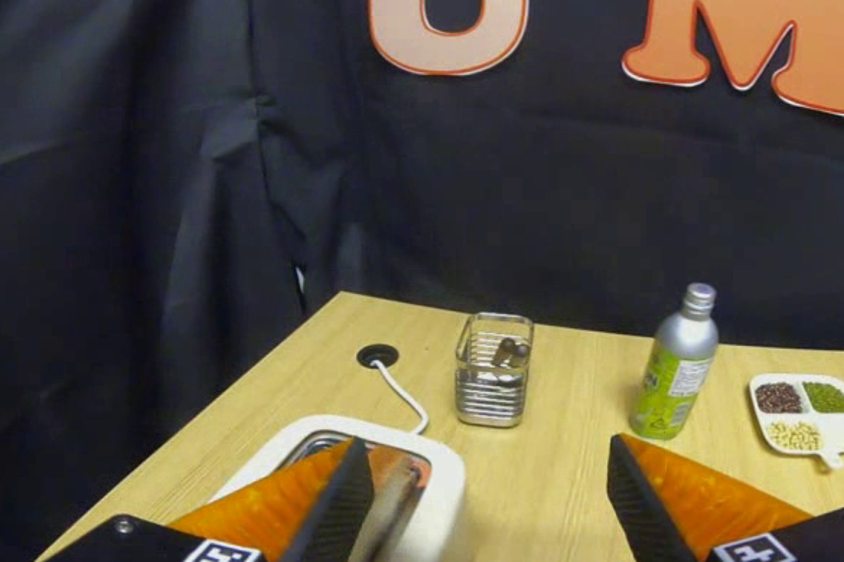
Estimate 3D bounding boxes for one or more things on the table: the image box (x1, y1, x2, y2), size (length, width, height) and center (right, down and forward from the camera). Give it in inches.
metal wire basket: [454, 313, 534, 428], [4.0, 2.8, 4.0], [2.9, 4.5, 19.0] in

